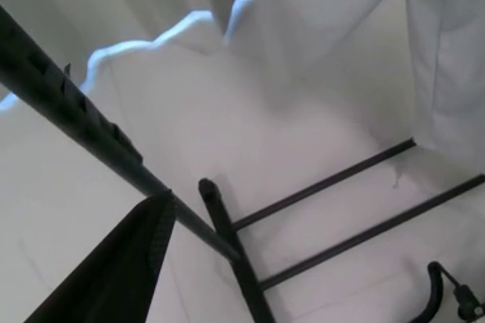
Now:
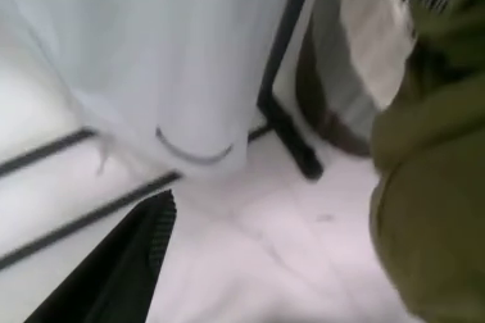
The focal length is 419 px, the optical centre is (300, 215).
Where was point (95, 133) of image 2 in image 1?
[392, 155]
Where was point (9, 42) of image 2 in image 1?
[327, 89]
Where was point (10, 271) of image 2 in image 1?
[332, 261]
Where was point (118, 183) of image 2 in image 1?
[412, 195]
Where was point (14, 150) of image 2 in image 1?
[333, 169]
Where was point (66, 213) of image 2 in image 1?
[371, 218]
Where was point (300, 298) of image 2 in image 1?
out of view
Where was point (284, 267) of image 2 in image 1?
out of view
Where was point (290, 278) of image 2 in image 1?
out of view
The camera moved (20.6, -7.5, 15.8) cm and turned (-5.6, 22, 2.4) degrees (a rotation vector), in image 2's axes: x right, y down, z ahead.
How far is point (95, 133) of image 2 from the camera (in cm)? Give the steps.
Same point in image 1: (392, 155)
Lens distortion: small
Without the rotation = (392, 155) rotated by (5.6, -22, -2.4) degrees = (226, 112)
Shift in x = 226 - 95 = 131 px
Pixels from centre = 226 - 300 = -74 px
Depth = (focal length × move right - pixels from centre × move ahead) / shift = (419 × 20.6 - (-74) × 15.8) / 131 = (8631.4 - (-1169.2)) / 131 = 9800.6 / 131 = 74.8 cm
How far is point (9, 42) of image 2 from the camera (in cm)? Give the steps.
Same point in image 1: (327, 89)
Lens distortion: too large to triangulate
Depth by eye ≈ 74.3 cm
